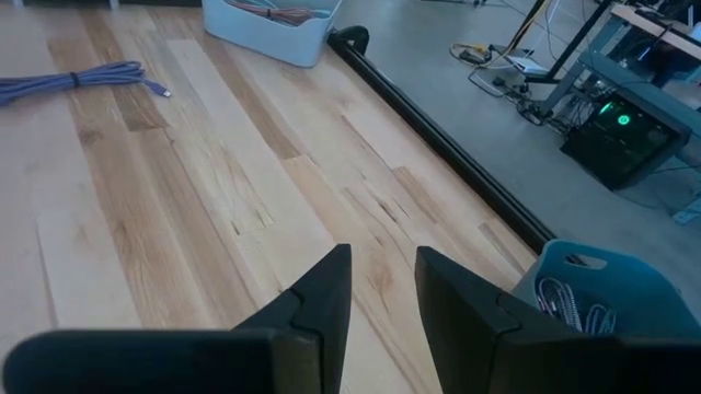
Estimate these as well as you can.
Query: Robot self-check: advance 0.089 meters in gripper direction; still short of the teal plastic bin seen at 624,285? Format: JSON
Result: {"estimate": true}
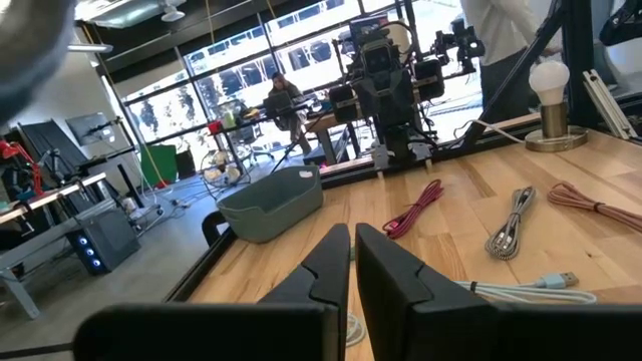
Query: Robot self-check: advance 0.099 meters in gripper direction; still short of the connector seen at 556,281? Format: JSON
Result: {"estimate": true}
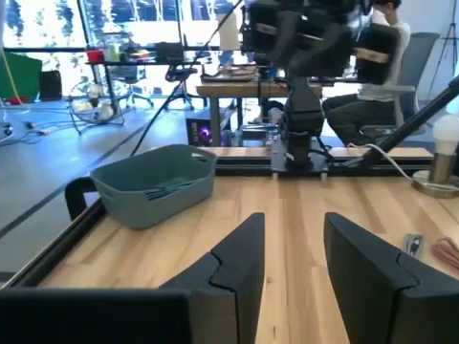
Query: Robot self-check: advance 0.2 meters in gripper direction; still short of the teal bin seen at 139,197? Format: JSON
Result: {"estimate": true}
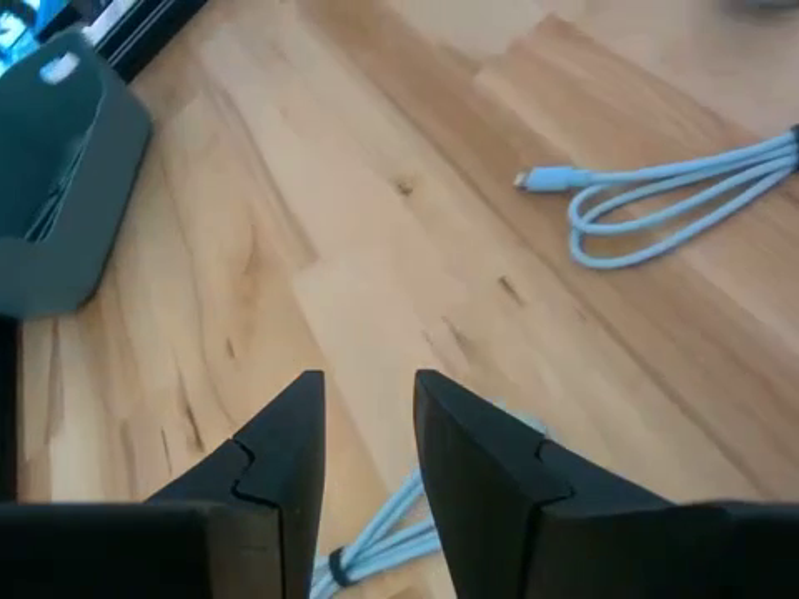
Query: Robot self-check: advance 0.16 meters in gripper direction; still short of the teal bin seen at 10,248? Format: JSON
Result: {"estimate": true}
